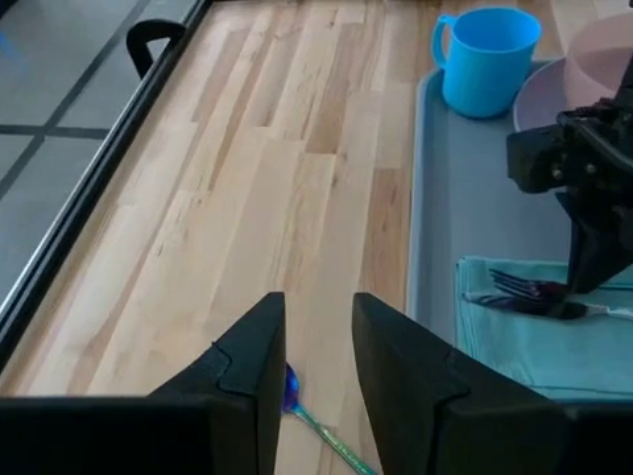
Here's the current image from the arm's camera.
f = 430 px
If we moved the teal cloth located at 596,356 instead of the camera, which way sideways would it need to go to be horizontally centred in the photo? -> left
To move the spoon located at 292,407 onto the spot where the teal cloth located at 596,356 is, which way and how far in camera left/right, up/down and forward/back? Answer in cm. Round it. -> right: 23; up: 4; back: 2
